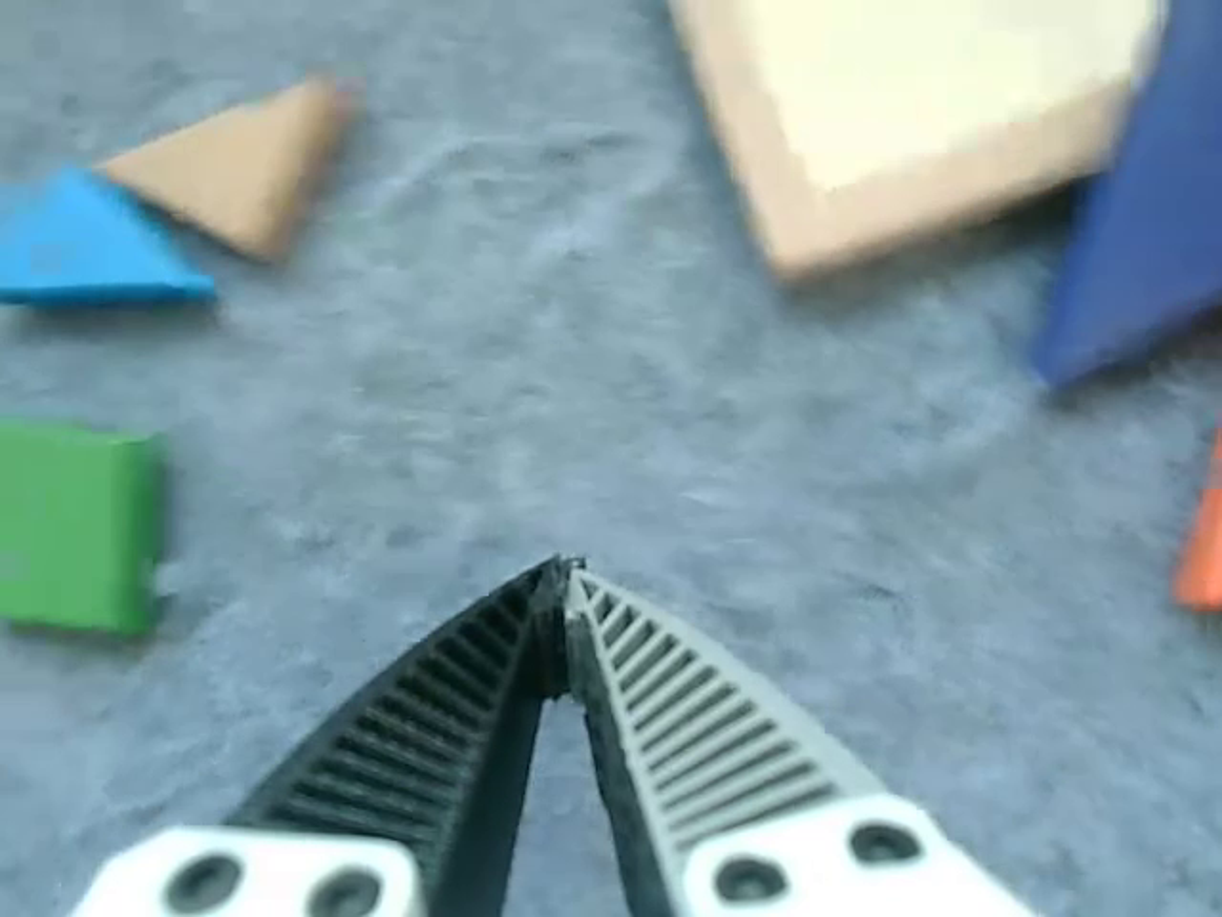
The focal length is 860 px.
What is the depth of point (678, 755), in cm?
8.7
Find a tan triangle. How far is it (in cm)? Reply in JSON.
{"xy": [235, 172], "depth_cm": 14.6}
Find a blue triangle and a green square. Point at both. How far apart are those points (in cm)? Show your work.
Blue triangle: pixel (79, 243), depth ≈ 15.0 cm
Green square: pixel (79, 488), depth ≈ 14.8 cm
Offset across the image ≈ 4.2 cm
Depth offset = 15.0 − 14.8 = 0.2 cm
Total distance = √(offset across the image² + depth offset²) = √(4.2² + 0.2²) = 4.2 cm
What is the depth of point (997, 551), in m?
0.128
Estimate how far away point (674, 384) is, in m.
0.139
